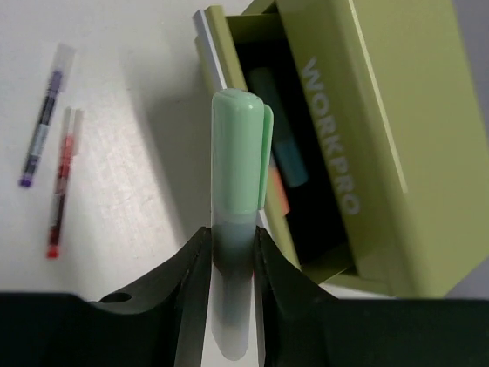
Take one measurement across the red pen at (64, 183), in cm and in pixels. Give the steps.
Physical span: about 14.1 cm
Endpoints: (55, 257), (74, 110)
Apparent span = sqrt((74 - 55)^2 + (257 - 110)^2) = 148 px
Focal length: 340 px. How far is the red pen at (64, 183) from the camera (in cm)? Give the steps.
Distance = focal length * physical span / apparent span = 340 * 14.1 / 148 = 32.4 cm
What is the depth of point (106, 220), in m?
0.337
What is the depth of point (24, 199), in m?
0.304
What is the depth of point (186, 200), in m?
0.380
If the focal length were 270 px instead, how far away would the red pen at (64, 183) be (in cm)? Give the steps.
Distance = focal length * physical span / apparent span = 270 * 14.1 / 148 = 25.7 cm
